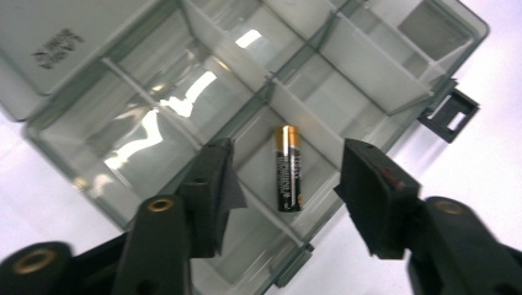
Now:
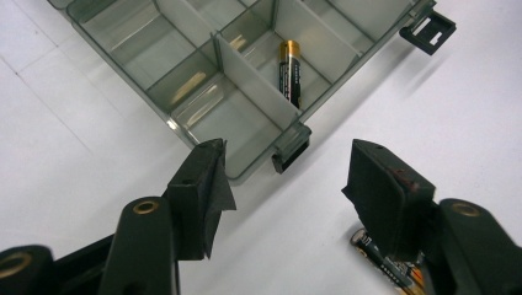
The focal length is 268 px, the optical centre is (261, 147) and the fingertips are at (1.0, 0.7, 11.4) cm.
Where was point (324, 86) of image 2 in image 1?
[327, 169]
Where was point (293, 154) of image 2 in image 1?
[290, 261]
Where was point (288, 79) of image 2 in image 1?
[287, 175]
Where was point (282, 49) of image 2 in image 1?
[278, 136]
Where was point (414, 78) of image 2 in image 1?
[427, 152]
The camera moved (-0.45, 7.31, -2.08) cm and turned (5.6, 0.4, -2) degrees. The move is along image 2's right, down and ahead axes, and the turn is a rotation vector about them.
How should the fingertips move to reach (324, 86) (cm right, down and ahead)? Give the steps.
In image 1: (327, 169)
Lens distortion: small
With the camera's turn undone = (327, 169) rotated by (-5.6, -0.4, 2) degrees = (325, 198)
Parallax in y = 198 - 86 = 112 px
Pixels from centre = 198 - 147 = 51 px
Depth = (focal length * move down - pixels from centre * move ahead) / parallax = (268 * 7.31 - 51 * (-2.08)) / 112 = (1959.08 - (-106.08)) / 112 = 2065.16 / 112 = 18.4 cm
Right of the camera = (x - centre x) * depth / focal length = (324 - 261) * 18.4 / 268 = 4.3 cm
Down from the camera = (y - centre y) * depth / focal length = (86 - 147) * 18.4 / 268 = -4.2 cm
Offset = (right, down, depth) - fingertips = (4.3, -4.2, 18.4) - (1.0, 0.7, 11.4) = (3.3, -4.9, 7.0) cm
Between the fingers? no
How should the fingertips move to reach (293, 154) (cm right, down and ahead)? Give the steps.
In image 1: (290, 261)
Lens distortion: small
With the camera's turn undone = (290, 261) rotated by (-5.6, -0.4, 2) degrees = (285, 294)
Parallax in y = 294 - 154 = 140 px
Pixels from centre = 294 - 147 = 147 px
Depth = (focal length * move down - pixels from centre * move ahead) / parallax = (268 * 7.31 - 147 * (-2.08)) / 140 = (1959.08 - (-305.76)) / 140 = 2264.84 / 140 = 16.2 cm
Right of the camera = (x - centre x) * depth / focal length = (293 - 261) * 16.2 / 268 = 1.9 cm
Down from the camera = (y - centre y) * depth / focal length = (154 - 147) * 16.2 / 268 = 0.4 cm
Offset = (right, down, depth) - fingertips = (1.9, 0.4, 16.2) - (1.0, 0.7, 11.4) = (0.9, -0.3, 4.8) cm
Between the fingers? no
